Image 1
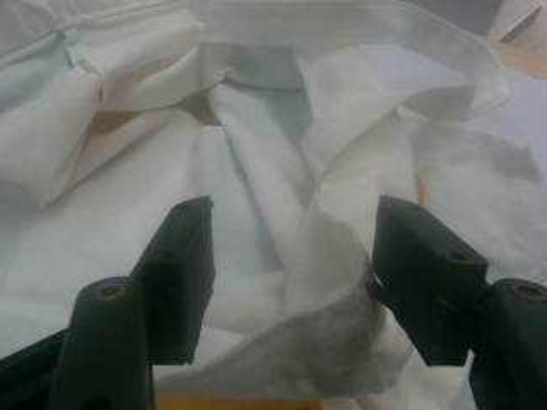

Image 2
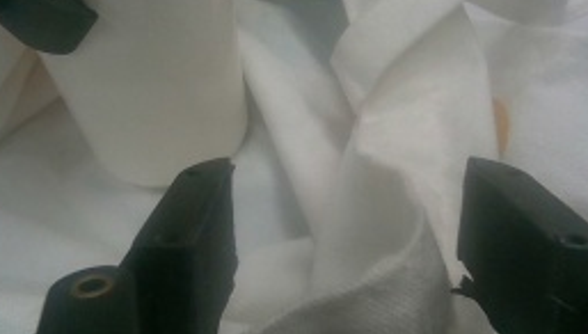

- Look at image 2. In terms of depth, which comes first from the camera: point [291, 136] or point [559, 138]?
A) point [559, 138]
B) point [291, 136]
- A
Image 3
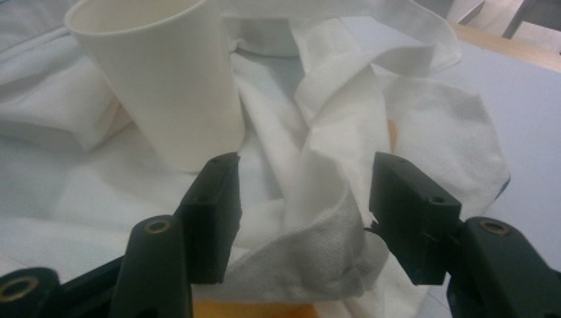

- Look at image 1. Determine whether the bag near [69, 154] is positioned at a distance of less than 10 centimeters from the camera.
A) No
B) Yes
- A
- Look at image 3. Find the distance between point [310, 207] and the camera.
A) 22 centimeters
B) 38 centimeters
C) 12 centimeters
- C
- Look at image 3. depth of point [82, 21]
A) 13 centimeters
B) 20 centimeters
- A
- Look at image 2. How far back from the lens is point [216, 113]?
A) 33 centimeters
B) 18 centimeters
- B
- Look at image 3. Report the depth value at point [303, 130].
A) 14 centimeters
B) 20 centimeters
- B
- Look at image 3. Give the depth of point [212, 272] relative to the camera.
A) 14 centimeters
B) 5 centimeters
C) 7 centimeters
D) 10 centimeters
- C
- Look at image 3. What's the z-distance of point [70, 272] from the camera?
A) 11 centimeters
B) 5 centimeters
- A
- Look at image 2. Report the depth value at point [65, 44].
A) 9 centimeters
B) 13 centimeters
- B
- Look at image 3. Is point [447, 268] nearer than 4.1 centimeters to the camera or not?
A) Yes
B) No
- B
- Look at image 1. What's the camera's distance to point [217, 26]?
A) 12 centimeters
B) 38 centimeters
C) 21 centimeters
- C
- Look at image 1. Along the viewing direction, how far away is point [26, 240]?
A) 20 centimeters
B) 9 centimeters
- A
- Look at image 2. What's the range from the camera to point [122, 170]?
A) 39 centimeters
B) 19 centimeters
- B
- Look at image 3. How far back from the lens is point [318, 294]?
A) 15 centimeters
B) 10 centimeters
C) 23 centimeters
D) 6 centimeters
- B
